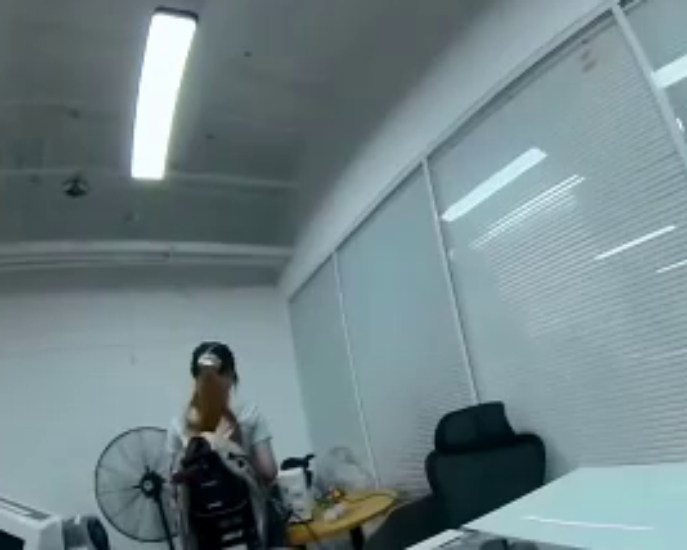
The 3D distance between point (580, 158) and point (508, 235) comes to forty-three centimetres.
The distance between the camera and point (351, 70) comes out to two hundred ninety-two centimetres.
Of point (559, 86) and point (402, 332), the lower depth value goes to point (559, 86).
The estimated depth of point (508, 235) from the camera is one hundred fifty centimetres.
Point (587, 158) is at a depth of one hundred eighteen centimetres.
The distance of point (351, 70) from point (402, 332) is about two hundred two centimetres.
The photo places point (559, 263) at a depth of one hundred twenty-six centimetres.
